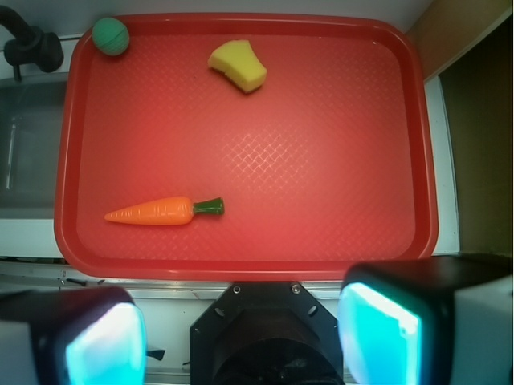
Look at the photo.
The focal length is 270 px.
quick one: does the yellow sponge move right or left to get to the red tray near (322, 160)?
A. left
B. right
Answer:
B
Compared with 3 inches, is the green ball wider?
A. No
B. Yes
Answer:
A
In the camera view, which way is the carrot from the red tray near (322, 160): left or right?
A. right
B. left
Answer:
B
